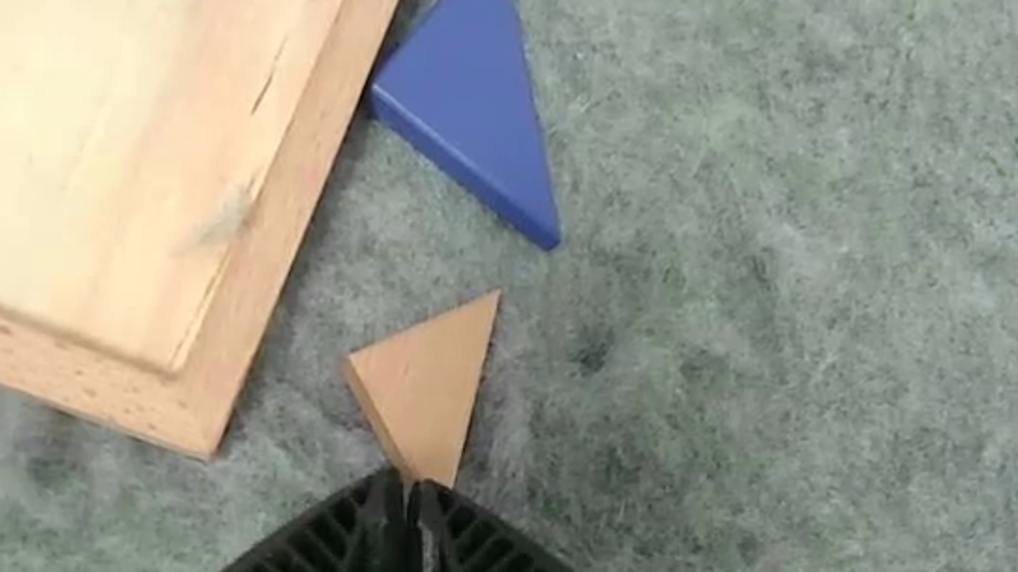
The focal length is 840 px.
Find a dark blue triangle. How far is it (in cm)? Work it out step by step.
Location: (471, 94)
Opposite edges: (380, 120), (533, 90)
Size in the image = √((533 − 380)² + (120 − 90)²) = 156 px
True size ≈ 3.3 cm
Distance from the camera = focal length × true size / size in the image = 840 × 3.3 / 156 = 17.8 cm
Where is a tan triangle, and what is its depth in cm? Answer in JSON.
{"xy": [424, 387], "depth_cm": 15.5}
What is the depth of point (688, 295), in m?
0.186
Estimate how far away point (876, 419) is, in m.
0.197
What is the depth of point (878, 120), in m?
0.216
